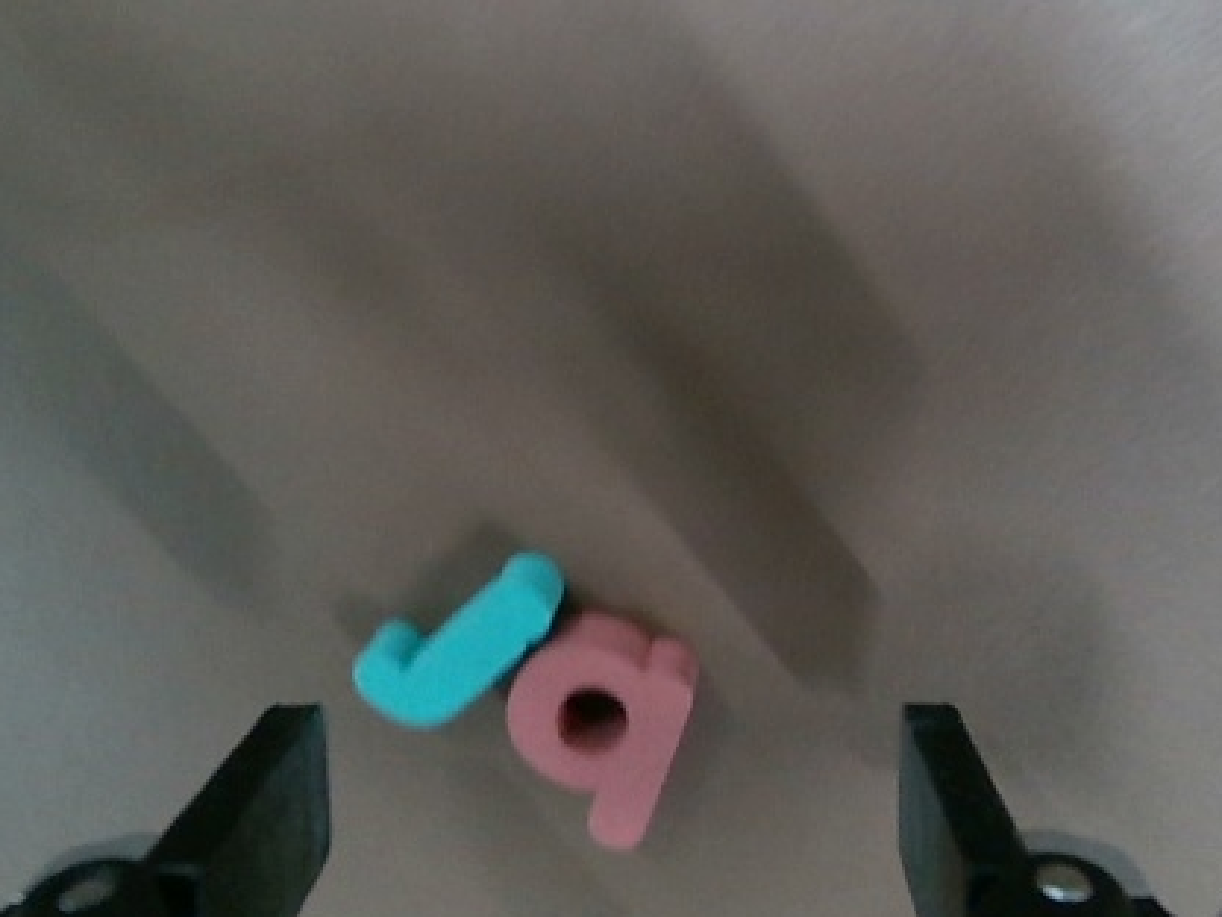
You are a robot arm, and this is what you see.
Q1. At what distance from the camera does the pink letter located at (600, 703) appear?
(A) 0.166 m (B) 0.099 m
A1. (A) 0.166 m

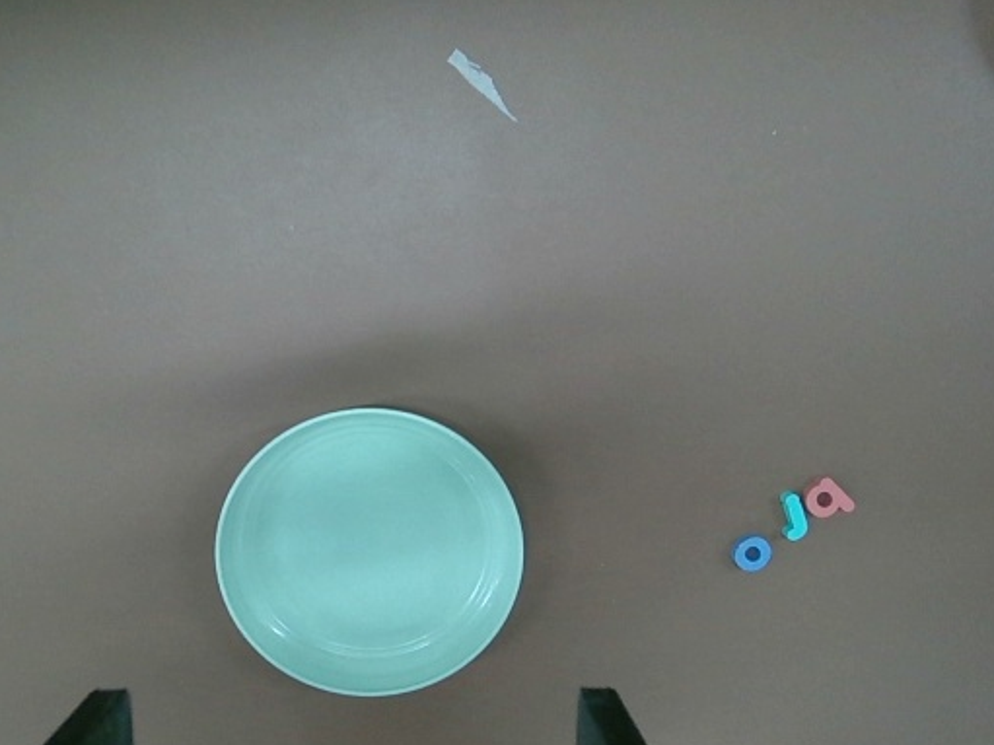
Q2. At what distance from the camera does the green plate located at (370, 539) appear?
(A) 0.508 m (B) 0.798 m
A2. (A) 0.508 m

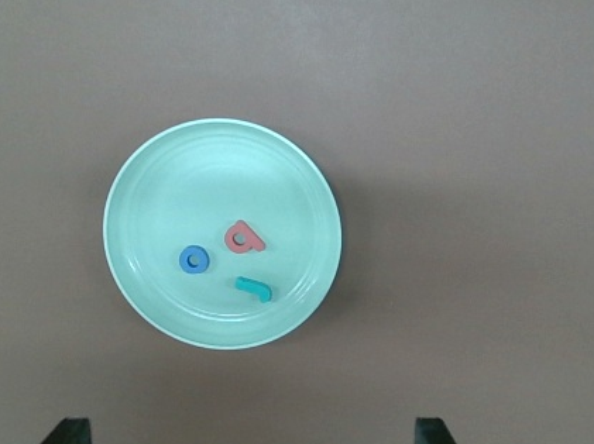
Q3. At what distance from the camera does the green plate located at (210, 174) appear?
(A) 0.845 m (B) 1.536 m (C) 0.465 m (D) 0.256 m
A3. (C) 0.465 m

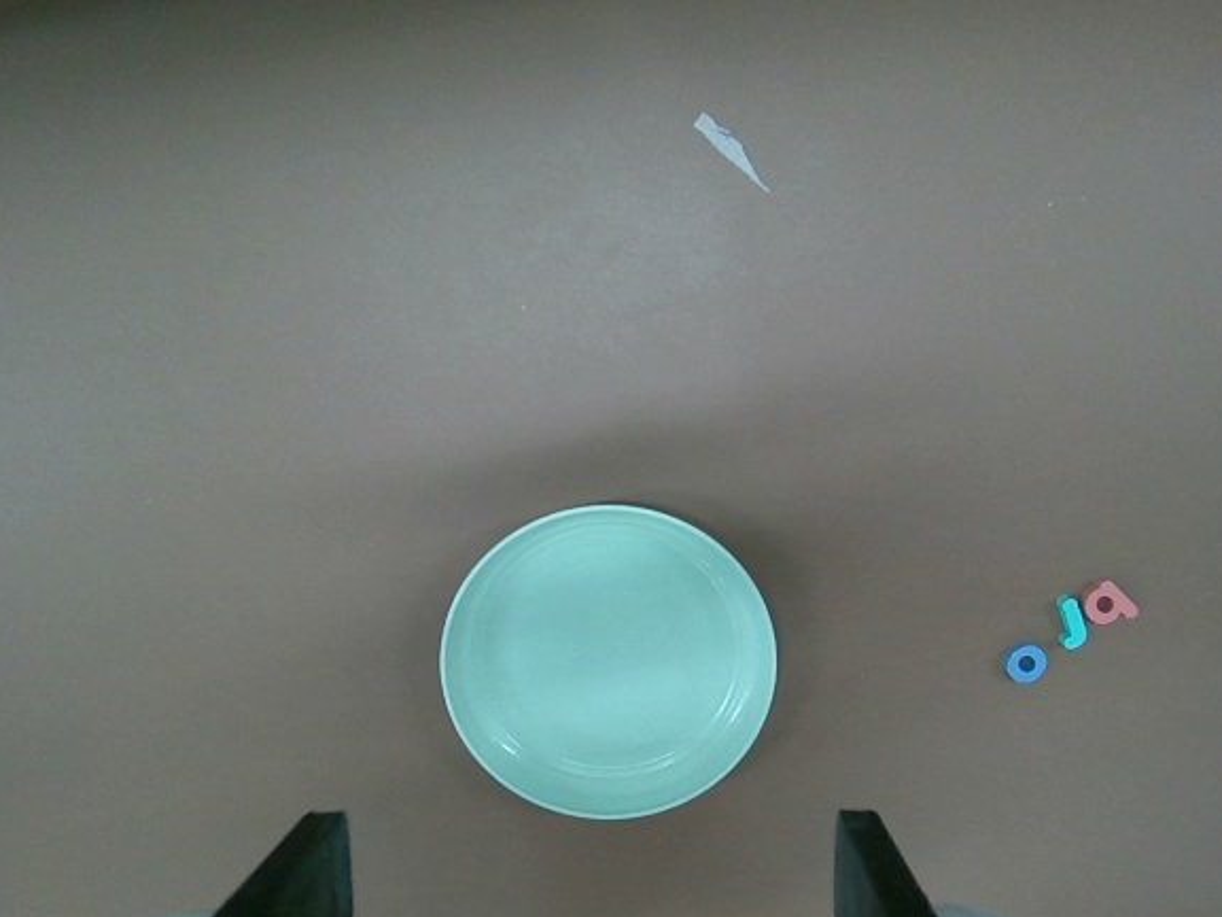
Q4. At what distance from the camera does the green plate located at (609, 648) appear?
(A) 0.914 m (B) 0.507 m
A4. (B) 0.507 m

